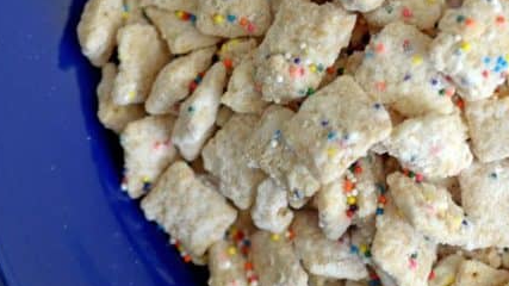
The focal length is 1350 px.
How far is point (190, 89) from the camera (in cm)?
28.9
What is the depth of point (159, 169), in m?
0.299
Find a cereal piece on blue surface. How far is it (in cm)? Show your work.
Pixel: (299, 45)
Opposite edges: (266, 100), (326, 4)
Span in pixels = √((326 - 266)² + (100 - 4)²) = 113 px
Real span ≈ 2.3 cm
Distance = focal length × real span / span in pixels = 1350 × 2.3 / 113 = 27.5 cm
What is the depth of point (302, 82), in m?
0.273
